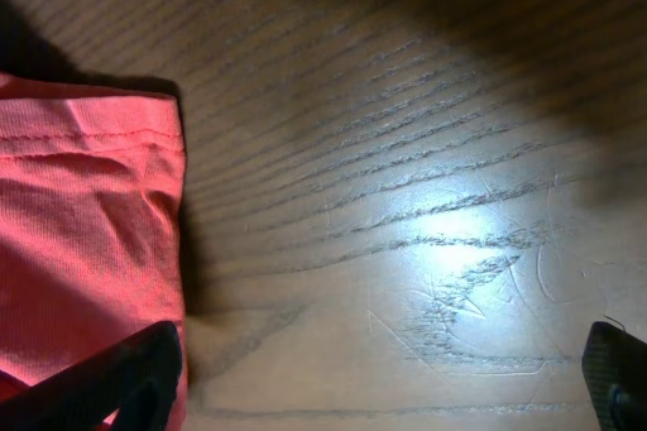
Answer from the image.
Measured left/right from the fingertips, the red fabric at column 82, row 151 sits ten centimetres left.
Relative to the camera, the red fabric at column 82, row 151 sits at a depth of fourteen centimetres.
